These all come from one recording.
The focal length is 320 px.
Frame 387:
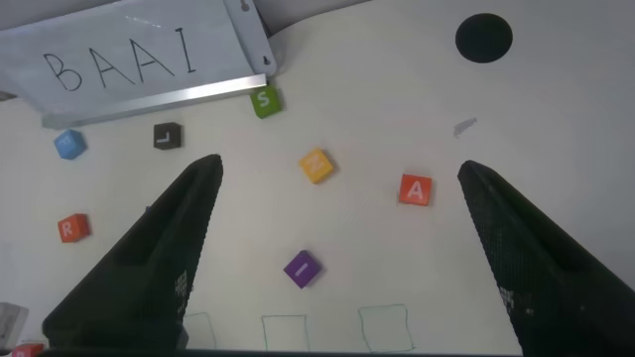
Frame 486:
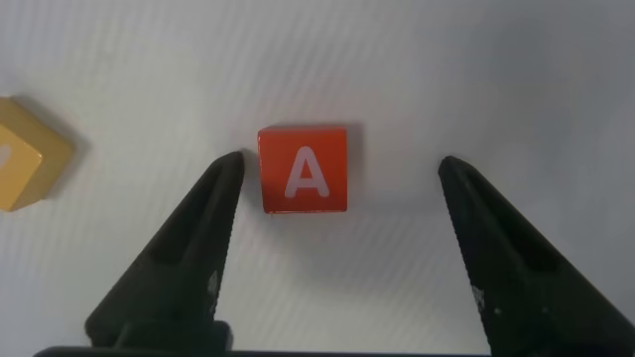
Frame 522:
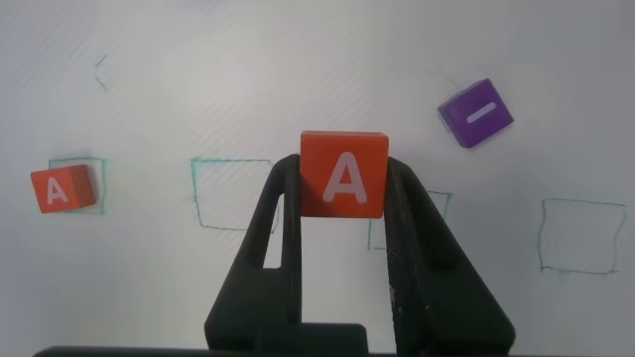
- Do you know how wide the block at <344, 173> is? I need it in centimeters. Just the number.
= 3.0
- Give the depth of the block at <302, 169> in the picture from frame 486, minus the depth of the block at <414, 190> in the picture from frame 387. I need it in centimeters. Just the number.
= -22.7
